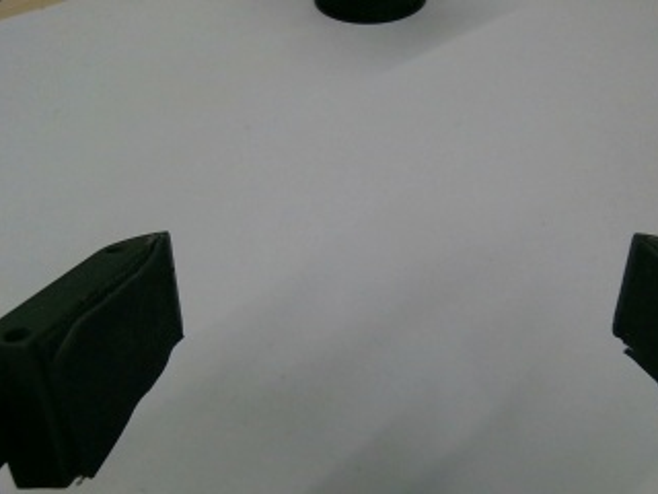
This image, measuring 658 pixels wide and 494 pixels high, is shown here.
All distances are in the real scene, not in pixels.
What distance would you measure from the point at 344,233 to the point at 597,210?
11.0 cm

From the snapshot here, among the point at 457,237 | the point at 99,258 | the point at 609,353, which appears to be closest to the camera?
the point at 99,258

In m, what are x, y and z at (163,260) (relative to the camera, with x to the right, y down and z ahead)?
(-0.032, 0.003, 0.089)

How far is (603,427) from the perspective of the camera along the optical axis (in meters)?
0.130

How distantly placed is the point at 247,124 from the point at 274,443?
16.1 cm

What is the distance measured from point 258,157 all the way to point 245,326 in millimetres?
92

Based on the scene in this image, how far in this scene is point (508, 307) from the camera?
0.158 meters

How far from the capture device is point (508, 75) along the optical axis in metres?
0.250

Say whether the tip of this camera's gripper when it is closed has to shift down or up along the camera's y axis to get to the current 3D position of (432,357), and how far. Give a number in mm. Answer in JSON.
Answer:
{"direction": "down", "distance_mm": 31}

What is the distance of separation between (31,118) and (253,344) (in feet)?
0.631

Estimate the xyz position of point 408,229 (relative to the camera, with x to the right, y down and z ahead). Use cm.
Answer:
(3.3, -0.7, 18.4)

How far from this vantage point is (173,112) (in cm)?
24.7

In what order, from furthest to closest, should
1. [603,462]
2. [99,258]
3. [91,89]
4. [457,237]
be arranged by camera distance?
[91,89], [457,237], [603,462], [99,258]

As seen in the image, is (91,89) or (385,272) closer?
(385,272)

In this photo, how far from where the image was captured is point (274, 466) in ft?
0.432

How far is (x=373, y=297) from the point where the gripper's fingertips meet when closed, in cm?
5.5

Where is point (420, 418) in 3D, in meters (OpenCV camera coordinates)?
(0.029, 0.053, 0.136)

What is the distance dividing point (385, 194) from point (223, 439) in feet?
0.382

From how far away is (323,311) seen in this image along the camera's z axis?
16.3 cm

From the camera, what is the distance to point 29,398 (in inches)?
2.40

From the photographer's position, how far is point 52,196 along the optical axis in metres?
0.210

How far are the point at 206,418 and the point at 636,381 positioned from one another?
5.47 inches

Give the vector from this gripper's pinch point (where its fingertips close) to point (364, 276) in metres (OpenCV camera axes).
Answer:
(-0.006, 0.005, 0.060)

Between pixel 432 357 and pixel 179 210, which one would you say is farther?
pixel 179 210

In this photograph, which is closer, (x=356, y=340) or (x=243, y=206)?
(x=356, y=340)

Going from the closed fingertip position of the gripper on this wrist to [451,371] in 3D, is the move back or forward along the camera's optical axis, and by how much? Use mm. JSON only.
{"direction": "forward", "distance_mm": 34}

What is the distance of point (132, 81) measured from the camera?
0.268 metres
